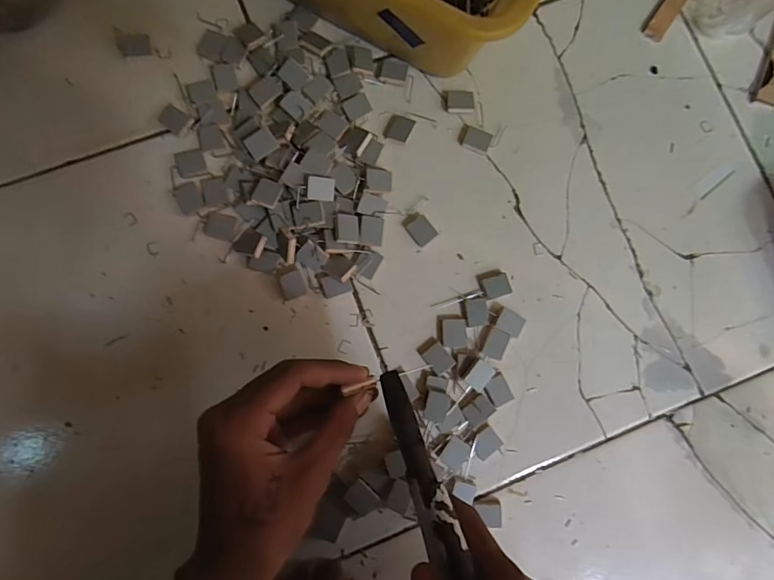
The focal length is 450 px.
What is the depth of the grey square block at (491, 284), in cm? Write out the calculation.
Edges: (479, 288), (509, 279)
Real span ≈ 2.8 cm
Apparent span = √((509 − 479)² + (288 − 279)²) = 31 px
Distance = focal length × real span / apparent span = 450 × 2.8 / 31 = 40.6 cm
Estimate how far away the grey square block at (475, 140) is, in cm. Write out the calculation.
Edges: (460, 132), (491, 144)
Real span ≈ 3.1 cm
Apparent span = √((491 − 460)² + (144 − 132)²) = 33 px
Distance = focal length × real span / apparent span = 450 × 3.1 / 33 = 42.3 cm
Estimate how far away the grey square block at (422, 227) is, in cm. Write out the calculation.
Edges: (408, 214), (430, 242)
Real span ≈ 3.1 cm
Apparent span = √((430 − 408)² + (242 − 214)²) = 36 px
Distance = focal length × real span / apparent span = 450 × 3.1 / 36 = 38.8 cm
